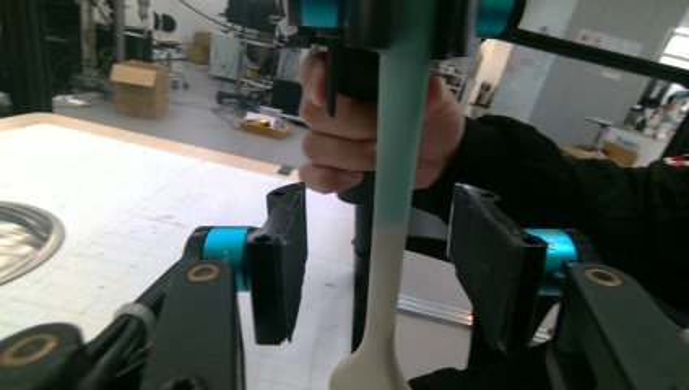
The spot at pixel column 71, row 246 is 0.0 cm above the work surface.
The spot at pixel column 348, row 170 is 14.9 cm above the work surface.
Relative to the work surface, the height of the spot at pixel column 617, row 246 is 11.5 cm.
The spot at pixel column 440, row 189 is 13.3 cm above the work surface.
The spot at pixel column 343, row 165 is 15.3 cm above the work surface.
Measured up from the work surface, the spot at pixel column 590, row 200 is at 14.3 cm.
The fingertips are 16.2 cm off the work surface.
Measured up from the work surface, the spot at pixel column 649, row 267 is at 10.4 cm.
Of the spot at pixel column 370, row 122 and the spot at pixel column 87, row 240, the spot at pixel column 87, row 240 is lower.
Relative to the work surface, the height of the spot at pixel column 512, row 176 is 15.2 cm.
